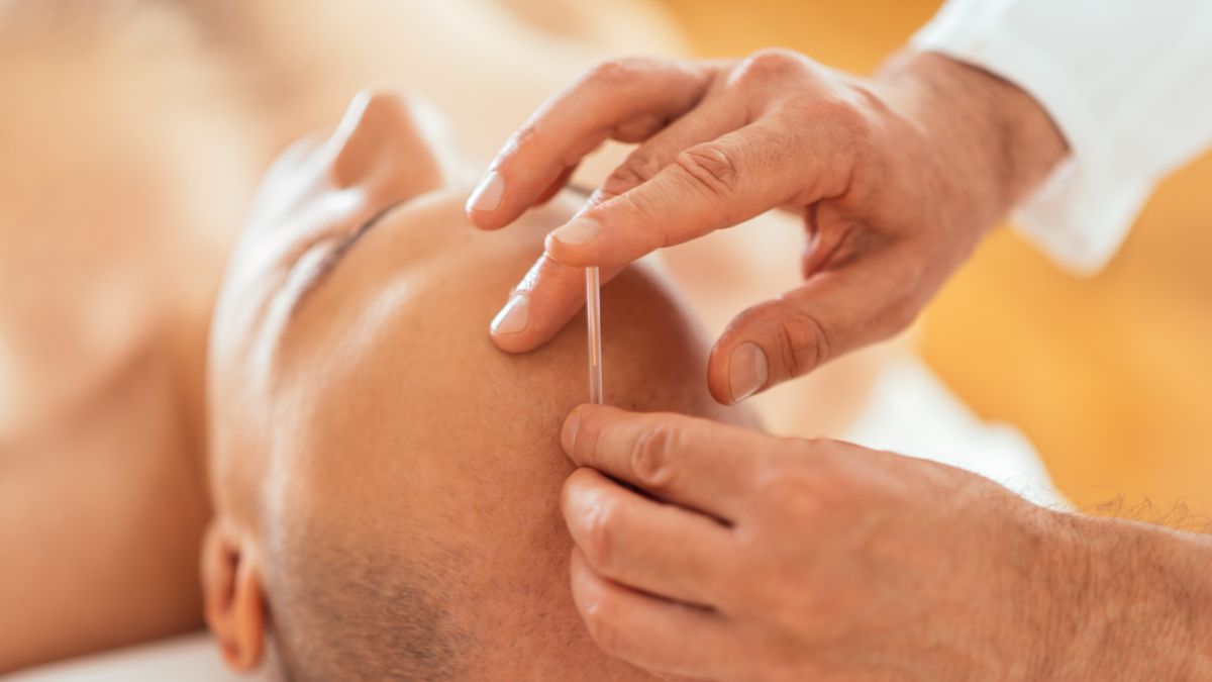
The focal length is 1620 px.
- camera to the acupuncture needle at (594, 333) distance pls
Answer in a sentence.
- Measured from the camera, the acupuncture needle at (594, 333) is 15.0 in away.
